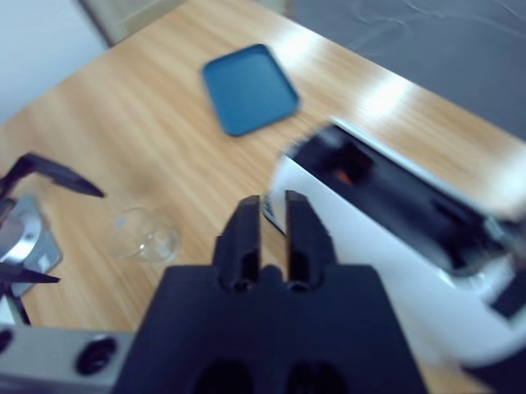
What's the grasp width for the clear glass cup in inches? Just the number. 3.5
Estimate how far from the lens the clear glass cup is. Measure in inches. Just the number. 16.9
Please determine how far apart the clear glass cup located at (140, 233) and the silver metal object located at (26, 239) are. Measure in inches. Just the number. 7.9
